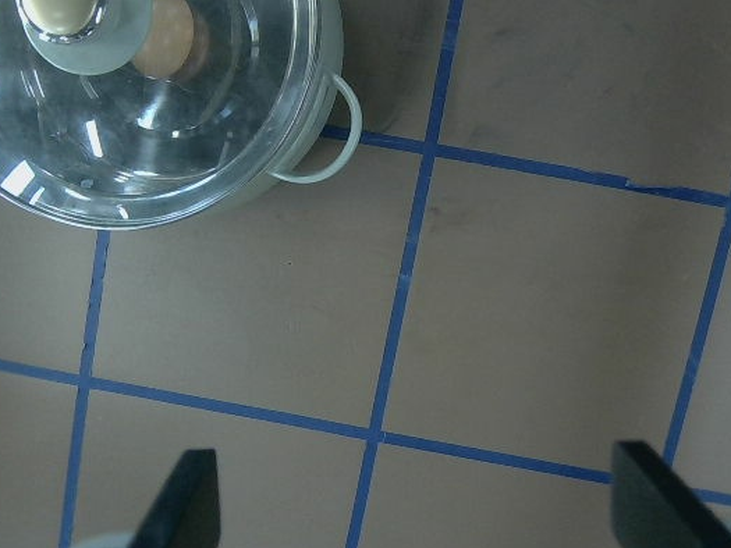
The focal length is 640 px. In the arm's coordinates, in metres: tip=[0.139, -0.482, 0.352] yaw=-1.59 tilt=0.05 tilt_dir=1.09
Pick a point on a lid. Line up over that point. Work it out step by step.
Lid: pixel (114, 39)
Spot straight below the gripper: (397, 262)
Offset right in the image ~ -0.143 m
Offset up in the image ~ 0.140 m
Image right, in the arm's axes = (cos(yaw), sin(yaw)) = (cos(-1.59), sin(-1.59)) = (-0.019, -1.000)
Image up, in the arm's axes = (-sin(yaw), cos(yaw)) = (1.000, -0.019)
Move = offset right * image right + offset up * image up = -0.143 * (-0.019, -1.000) + 0.140 * (1.000, -0.019) = (0.143, 0.140) m
New position = tip + move = (0.139, -0.482) + (0.143, 0.140) = (0.282, -0.342) m
Length of the move = sqrt(0.143**2 + 0.140**2) = 0.200 m
Lined up before moving (within 0.02 m)? 0.200 >= 0.02, so no
